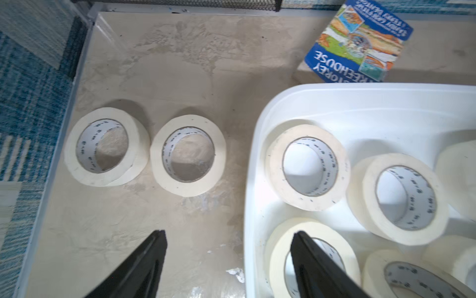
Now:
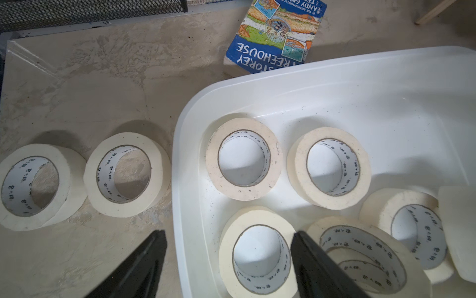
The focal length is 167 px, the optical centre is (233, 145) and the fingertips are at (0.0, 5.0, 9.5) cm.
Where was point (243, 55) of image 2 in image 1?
[320, 63]
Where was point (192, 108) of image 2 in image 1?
[274, 105]
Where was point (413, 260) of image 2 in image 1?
out of view
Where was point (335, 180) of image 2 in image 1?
[398, 212]
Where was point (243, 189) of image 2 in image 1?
[305, 198]
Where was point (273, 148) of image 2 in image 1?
[341, 163]
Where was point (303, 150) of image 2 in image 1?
[373, 172]
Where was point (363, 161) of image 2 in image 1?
[441, 199]
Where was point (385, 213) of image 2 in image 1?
[461, 263]
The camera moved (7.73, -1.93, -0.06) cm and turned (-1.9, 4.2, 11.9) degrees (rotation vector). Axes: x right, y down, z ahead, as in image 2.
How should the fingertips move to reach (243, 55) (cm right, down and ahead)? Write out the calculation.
Match in image 1: (320, 63)
Lens distortion: small
Without the rotation = (320, 63) rotated by (1.9, -4.2, -11.9) degrees = (288, 44)
Disparity in x = 288 - 243 = 45 px
Pixels from centre = 288 - 233 = 55 px
Depth = (focal length * move right - pixels from centre * move ahead) / disparity = (167 * 7.73 - 55 * (-0.06)) / 45 = (1290.91 - (-3.3)) / 45 = 1294.21 / 45 = 28.8 cm
Right of the camera ≈ 1.7 cm
Down from the camera ≈ -14.6 cm
From the fingertips = (right, down, depth) - fingertips = (1.7, -14.6, 28.8) - (0.0, 5.0, 9.5) = (1.7, -19.6, 19.3) cm
If I closed now, would that point be between the fingertips? no
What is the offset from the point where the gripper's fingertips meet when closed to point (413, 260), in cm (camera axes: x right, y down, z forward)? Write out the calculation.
Match in image 1: out of view, so can't triangulate
Depth by eye ≈ 18.3 cm
Right of the camera ≈ 19.9 cm
Down from the camera ≈ 11.8 cm
From the fingertips = (right, down, depth) - fingertips = (19.9, 11.8, 18.3) - (0.0, 5.0, 9.5) = (19.9, 6.8, 8.8) cm
If I closed now, would that point be between the fingertips? no
